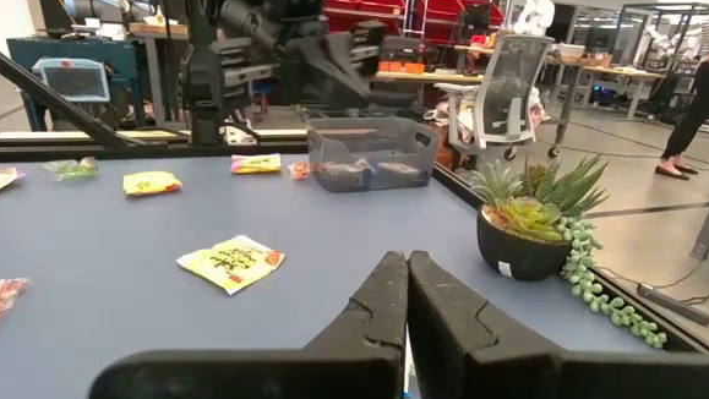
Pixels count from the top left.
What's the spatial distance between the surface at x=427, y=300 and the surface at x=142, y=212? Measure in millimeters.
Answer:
491 millimeters
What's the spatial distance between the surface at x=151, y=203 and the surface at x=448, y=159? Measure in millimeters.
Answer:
2452 millimeters
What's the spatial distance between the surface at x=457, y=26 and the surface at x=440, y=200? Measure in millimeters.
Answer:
3883 millimeters
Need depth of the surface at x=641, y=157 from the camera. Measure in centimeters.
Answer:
410.7 centimeters
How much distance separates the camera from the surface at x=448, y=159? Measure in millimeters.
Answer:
2766 millimeters
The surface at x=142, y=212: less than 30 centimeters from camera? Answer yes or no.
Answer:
no
